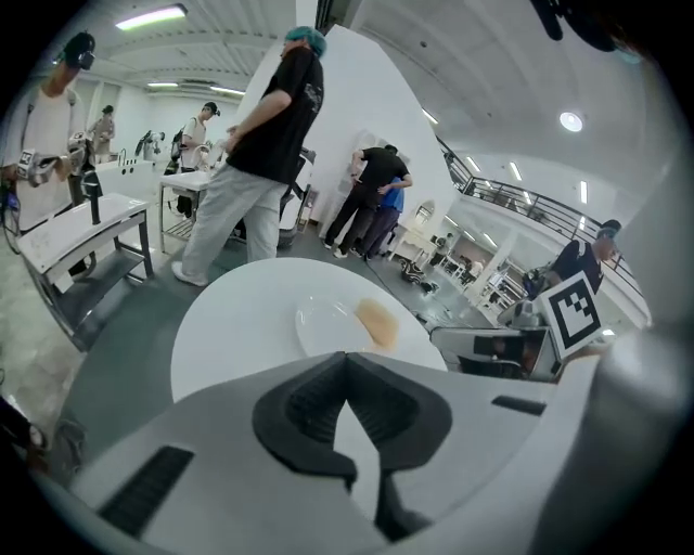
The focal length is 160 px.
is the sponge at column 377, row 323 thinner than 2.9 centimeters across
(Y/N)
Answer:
N
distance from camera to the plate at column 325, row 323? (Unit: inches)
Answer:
about 11.5 inches
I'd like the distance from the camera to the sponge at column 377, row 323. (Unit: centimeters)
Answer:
about 29.8 centimeters
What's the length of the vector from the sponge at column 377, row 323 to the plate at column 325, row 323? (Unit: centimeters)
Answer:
about 9.8 centimeters
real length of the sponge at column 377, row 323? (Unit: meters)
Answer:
about 0.110 meters
